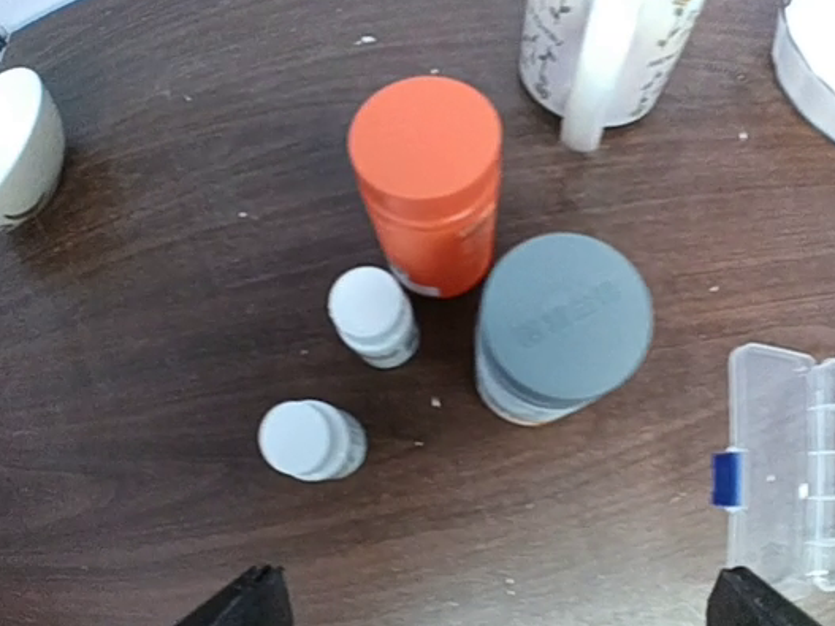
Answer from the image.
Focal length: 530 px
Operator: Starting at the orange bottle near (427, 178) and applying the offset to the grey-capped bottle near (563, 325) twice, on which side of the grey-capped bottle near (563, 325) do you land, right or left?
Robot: right
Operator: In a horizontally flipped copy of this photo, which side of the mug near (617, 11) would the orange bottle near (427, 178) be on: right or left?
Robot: right
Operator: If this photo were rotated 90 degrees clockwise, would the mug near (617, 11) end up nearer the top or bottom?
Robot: bottom
